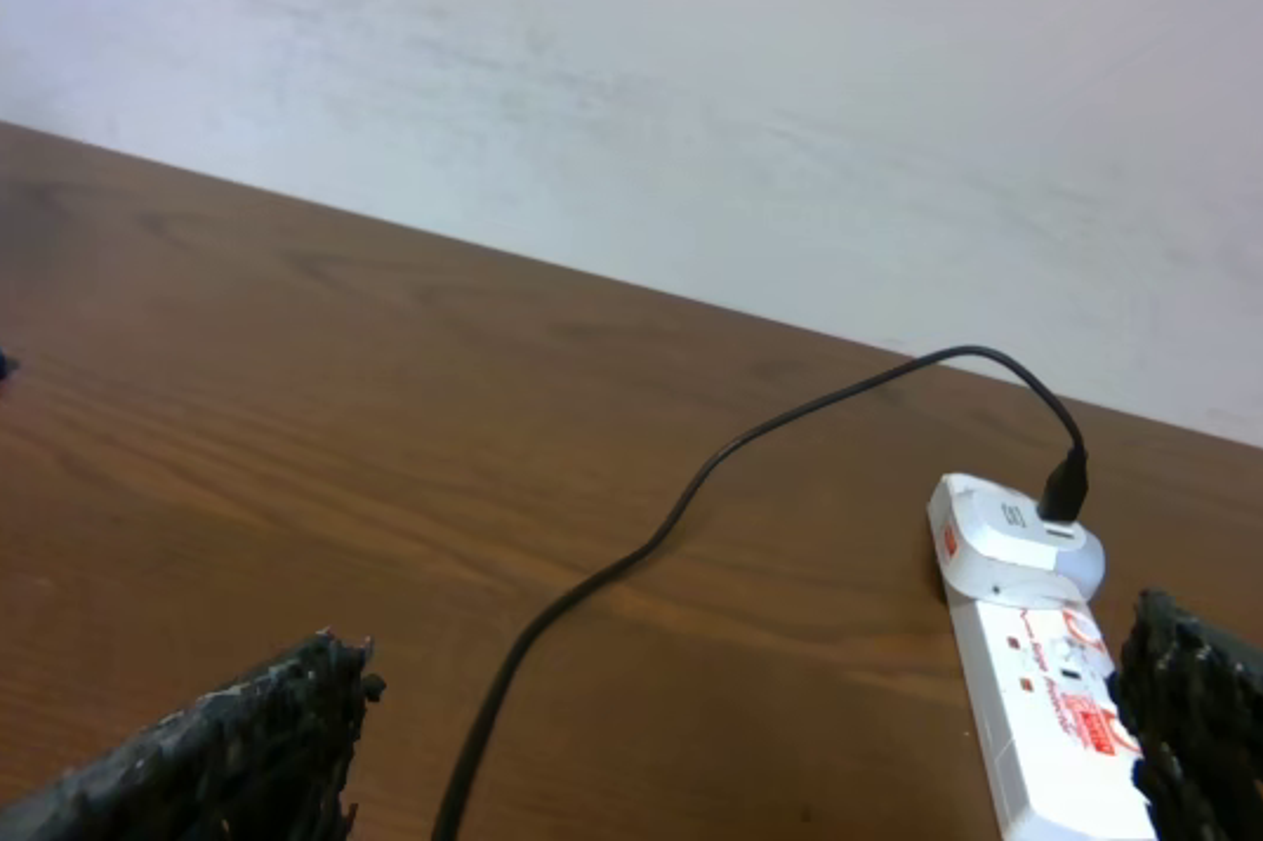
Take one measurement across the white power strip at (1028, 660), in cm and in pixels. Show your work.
True size ~ 5.9 cm
Edge pixels: (966, 673), (1104, 646)
Apparent size = sqrt((1104 - 966)**2 + (673 - 646)**2) = 141 px
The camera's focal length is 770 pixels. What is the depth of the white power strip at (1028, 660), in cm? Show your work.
Depth = focal length * true size / apparent size = 770 * 5.9 / 141 = 32.2 cm
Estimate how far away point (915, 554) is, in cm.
38.7
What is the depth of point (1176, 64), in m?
0.498
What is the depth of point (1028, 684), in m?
0.297
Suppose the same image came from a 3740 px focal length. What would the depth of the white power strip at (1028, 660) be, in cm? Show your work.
Depth = focal length * true size / apparent size = 3740 * 5.9 / 141 = 156.5 cm
